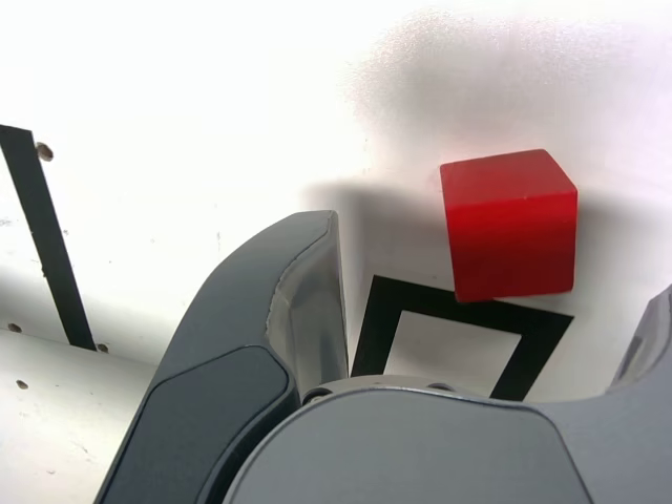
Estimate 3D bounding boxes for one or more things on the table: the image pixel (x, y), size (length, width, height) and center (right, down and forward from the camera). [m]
1. red cube: [511, 218]; [0.038, 0.037, 0.044]; [0.061, -0.013, 0.151] m

